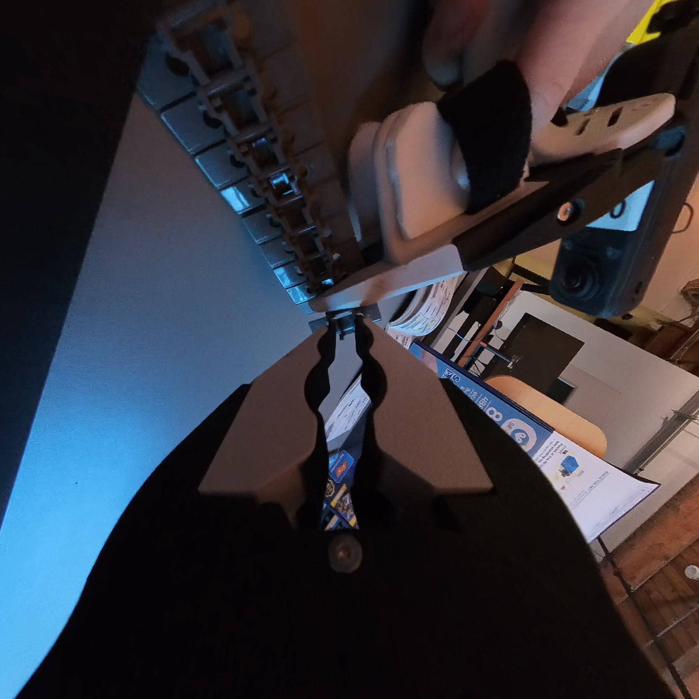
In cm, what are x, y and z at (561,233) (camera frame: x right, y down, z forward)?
(7.7, -4.2, 10.6)

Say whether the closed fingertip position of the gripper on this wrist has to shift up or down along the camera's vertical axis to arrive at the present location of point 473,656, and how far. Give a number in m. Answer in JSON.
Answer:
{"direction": "down", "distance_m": 0.055}

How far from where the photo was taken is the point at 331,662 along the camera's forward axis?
3.9cm

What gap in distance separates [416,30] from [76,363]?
0.18 m

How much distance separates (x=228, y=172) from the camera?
90 mm

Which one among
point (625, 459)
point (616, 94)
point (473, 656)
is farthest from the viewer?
point (625, 459)

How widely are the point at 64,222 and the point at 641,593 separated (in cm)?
510.2

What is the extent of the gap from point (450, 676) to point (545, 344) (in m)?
1.87

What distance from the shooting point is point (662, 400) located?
11.487ft

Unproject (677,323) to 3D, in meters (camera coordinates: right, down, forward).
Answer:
(4.715, -0.374, 4.213)

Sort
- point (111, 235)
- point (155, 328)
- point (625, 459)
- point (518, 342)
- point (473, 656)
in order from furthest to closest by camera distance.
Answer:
point (625, 459), point (518, 342), point (155, 328), point (111, 235), point (473, 656)

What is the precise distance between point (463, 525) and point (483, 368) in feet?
6.01

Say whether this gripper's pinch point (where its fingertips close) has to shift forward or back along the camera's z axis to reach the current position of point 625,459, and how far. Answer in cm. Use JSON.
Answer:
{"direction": "forward", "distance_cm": 346.9}

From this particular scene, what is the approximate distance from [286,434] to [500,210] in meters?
0.11

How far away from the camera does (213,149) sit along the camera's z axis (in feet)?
0.28

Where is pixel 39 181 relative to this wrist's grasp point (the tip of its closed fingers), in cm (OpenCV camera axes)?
(-5.4, -1.7, -10.1)

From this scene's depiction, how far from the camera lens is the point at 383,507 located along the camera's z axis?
33.2cm

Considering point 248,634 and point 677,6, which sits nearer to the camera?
point 248,634

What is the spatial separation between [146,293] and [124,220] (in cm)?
2.5

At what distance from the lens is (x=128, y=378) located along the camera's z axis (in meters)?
0.11

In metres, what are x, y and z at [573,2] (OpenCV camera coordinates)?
(0.065, -0.100, 0.085)

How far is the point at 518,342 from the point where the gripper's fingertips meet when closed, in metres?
1.75

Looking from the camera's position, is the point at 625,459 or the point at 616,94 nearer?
the point at 616,94

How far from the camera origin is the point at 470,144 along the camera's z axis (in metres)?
0.10

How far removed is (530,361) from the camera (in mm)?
1597

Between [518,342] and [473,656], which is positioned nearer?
[473,656]

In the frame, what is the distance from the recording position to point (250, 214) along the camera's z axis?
10.4 cm
